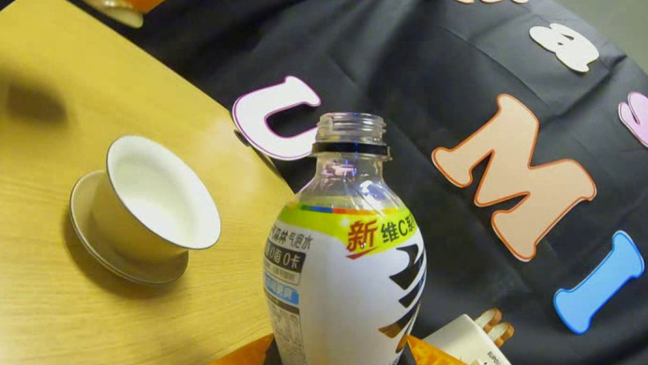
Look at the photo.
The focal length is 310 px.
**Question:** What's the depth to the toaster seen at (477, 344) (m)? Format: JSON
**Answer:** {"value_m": 0.400}

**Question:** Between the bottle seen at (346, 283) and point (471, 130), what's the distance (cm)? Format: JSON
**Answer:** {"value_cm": 81.7}

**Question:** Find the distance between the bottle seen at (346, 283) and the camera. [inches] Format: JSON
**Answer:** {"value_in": 3.6}

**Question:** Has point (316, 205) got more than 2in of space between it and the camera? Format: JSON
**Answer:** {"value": true}

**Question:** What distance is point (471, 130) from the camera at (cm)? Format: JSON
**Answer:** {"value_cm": 76.7}

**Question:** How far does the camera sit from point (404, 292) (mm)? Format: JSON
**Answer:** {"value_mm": 96}

